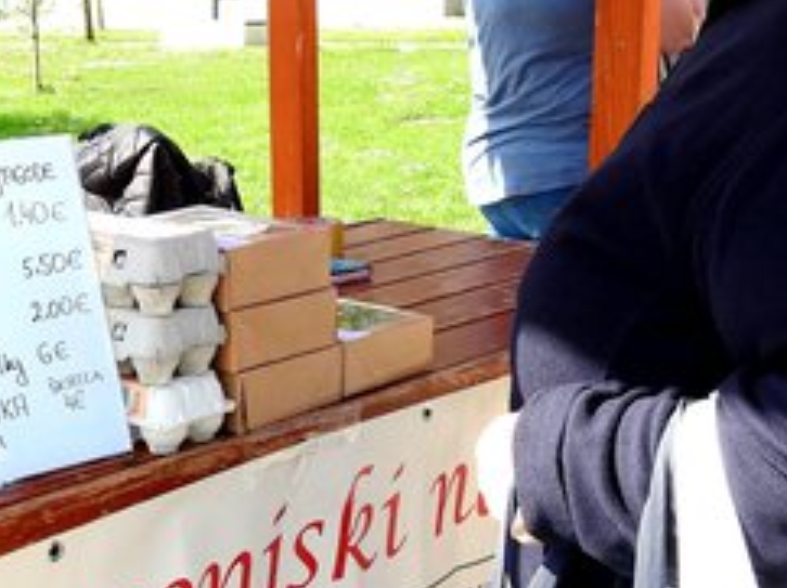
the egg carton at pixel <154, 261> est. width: 12 cm.
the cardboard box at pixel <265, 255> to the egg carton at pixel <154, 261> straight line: 15 cm.
